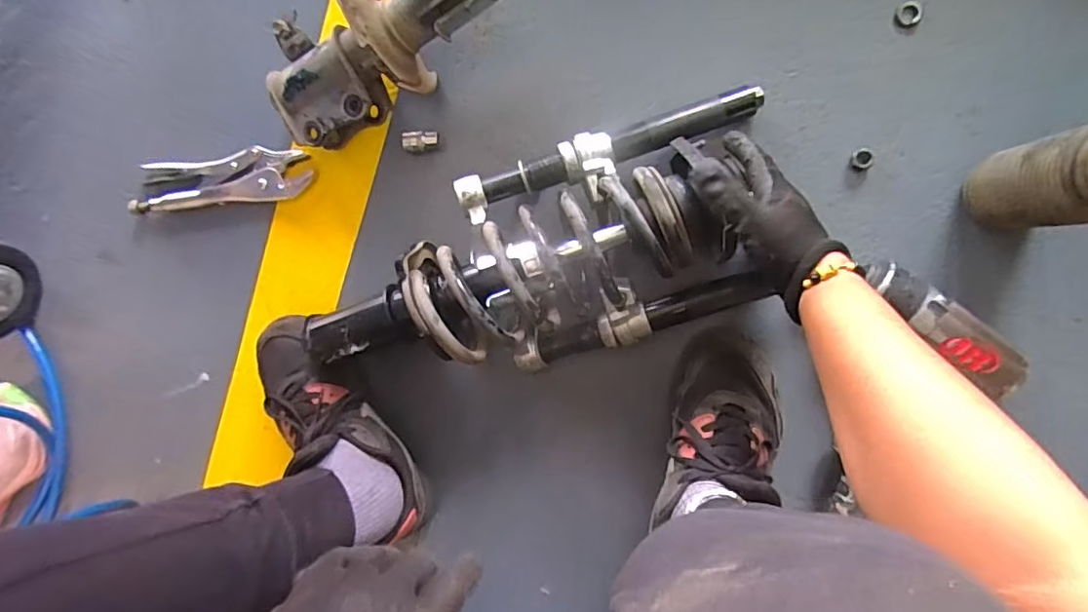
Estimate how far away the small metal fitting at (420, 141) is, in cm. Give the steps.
Edges: (401, 143), (439, 139)
Real size across the view ≈ 4.3 cm
Size in pixels = √((439 − 401)² + (143 − 139)²) = 38 px
Focal length ≈ 560 px
Depth = focal length × real size / size in pixels = 560 × 4.3 / 38 = 63.4 cm
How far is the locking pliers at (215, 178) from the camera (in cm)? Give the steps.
Edges: (143, 184), (313, 169)
Real size across the view ≈ 20.2 cm
Size in pixels = √((313 − 143)² + (184 − 169)²) = 171 px
Depth = focal length × real size / size in pixels = 560 × 20.2 / 171 = 66.2 cm
